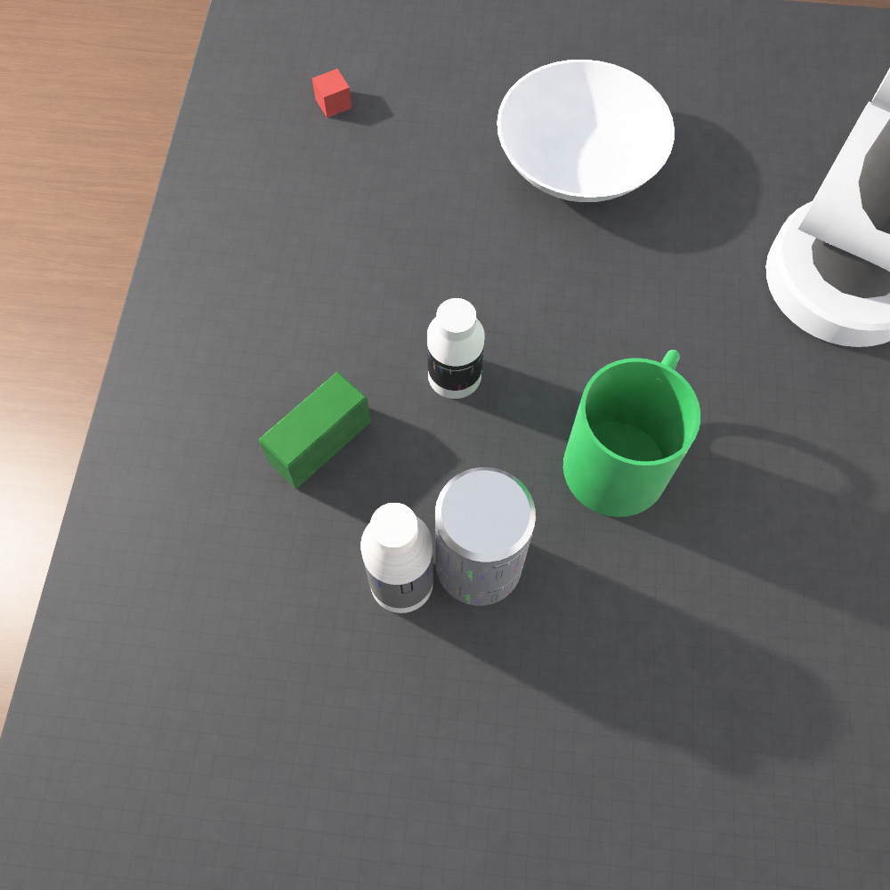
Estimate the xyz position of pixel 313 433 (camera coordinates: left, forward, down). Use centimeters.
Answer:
(10.0, 71.5, -0.8)

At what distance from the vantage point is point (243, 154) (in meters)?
0.884

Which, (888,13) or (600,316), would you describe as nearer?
(600,316)

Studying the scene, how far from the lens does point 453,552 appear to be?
23.91 inches

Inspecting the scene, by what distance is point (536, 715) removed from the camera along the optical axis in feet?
2.223

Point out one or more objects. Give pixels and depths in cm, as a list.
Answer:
- can (482, 535): 60.5 cm

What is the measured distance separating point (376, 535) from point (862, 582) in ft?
1.272

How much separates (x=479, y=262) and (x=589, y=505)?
0.808 ft

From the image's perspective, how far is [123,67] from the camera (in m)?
2.017

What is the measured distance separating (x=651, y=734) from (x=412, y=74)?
652 mm

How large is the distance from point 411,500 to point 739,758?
0.306 metres

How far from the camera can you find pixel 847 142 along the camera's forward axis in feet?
2.250

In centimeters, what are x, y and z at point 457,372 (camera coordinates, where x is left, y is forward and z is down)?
(-1.0, 73.8, -5.7)

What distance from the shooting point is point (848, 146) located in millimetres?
686

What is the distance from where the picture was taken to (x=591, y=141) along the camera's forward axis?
2.908ft

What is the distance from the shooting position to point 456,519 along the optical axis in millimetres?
609

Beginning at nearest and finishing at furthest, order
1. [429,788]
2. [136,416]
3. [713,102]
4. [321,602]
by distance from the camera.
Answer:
[429,788], [321,602], [136,416], [713,102]

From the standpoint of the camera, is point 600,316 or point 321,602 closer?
point 321,602
